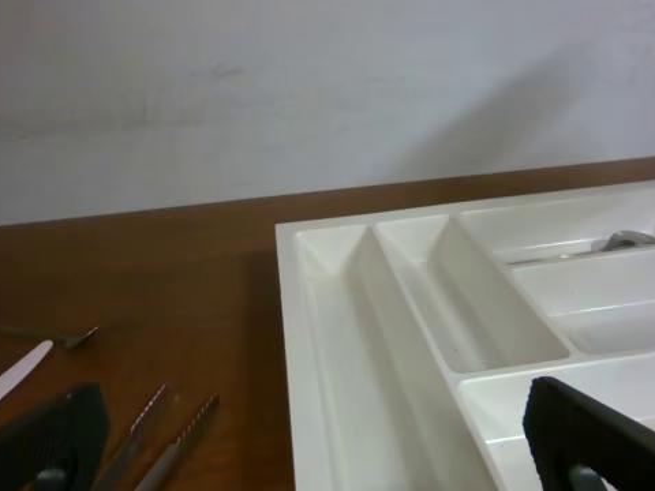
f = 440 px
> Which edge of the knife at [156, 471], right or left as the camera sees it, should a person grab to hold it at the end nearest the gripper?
Right
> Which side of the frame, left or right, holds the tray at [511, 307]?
Right
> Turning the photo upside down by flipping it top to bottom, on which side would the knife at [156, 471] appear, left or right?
Left
